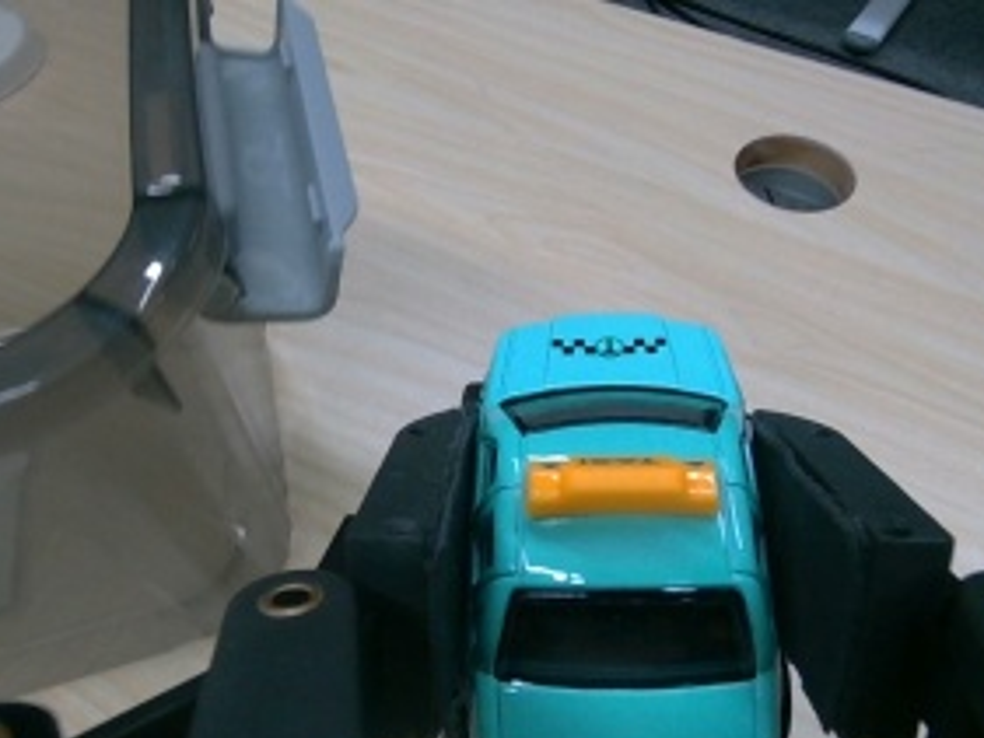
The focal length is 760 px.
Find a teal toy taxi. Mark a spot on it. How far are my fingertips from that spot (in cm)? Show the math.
Where the fingertips would meet: at (605, 463), depth ~ 11.2 cm
Teal toy taxi: at (625, 662), depth ~ 7.9 cm
Forward = object depth - fingertip depth = 7.9 - 11.2 = -3.3 cm
Right of the fingertips ~ -0.1 cm
Down from the fingertips ~ 1.9 cm
Straight-line distance = sqrt(forward**2 + right**2 + down**2) = sqrt((-3.3)**2 + (-0.1)**2 + 1.9**2) = 3.8 cm
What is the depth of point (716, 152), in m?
0.323
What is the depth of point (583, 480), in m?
0.083
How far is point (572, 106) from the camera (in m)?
0.340
